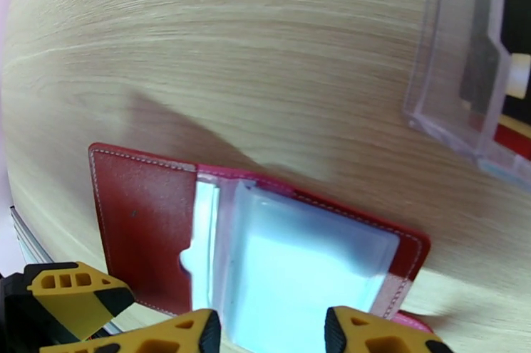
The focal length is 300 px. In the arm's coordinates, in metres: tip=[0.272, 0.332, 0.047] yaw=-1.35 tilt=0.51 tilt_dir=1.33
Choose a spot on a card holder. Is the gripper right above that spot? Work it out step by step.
Card holder: at (239, 243)
Going straight down, the gripper lands at: (308, 275)
Error right in the image: about -0.031 m
Error up in the image: about 0.009 m
Image right, in the arm's axes = (cos(yaw), sin(yaw)) = (cos(-1.35), sin(-1.35)) = (0.219, -0.976)
Image up, in the arm's axes = (-sin(yaw), cos(yaw)) = (0.976, 0.219)
Move = error right * image right + error up * image up = -0.031 * (0.219, -0.976) + 0.009 * (0.976, 0.219) = (0.002, 0.032) m
Target = tip + move = (0.272, 0.332) + (0.002, 0.032) = (0.274, 0.364) m
Distance to move = sqrt(0.002^2 + 0.032^2) = 0.032 m
Lined up (within 0.02 m)? 0.032 >= 0.02, so no
